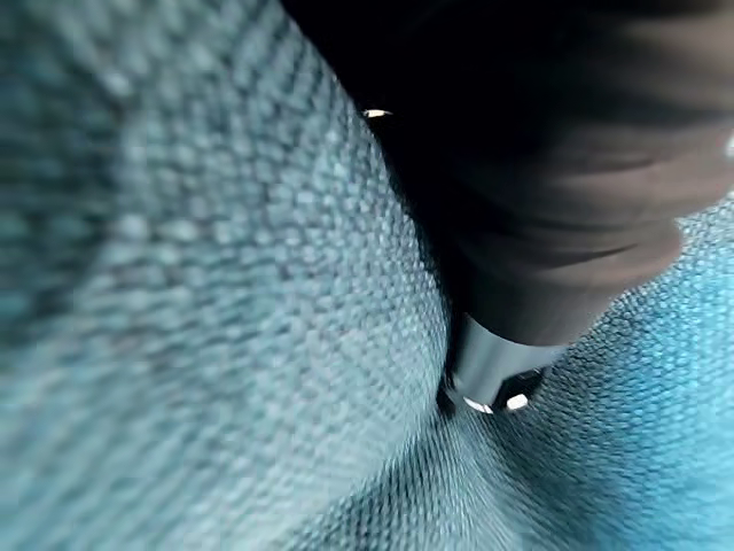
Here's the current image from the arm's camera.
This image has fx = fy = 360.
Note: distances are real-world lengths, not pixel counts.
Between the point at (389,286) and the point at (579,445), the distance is 7 centimeters.
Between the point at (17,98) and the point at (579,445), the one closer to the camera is the point at (17,98).
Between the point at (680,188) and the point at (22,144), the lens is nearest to the point at (22,144).
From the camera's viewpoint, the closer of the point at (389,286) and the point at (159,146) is the point at (159,146).
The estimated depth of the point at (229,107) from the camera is 4 centimeters.
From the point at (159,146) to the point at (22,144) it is 1 centimeter.
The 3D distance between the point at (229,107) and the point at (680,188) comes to 6 centimeters.
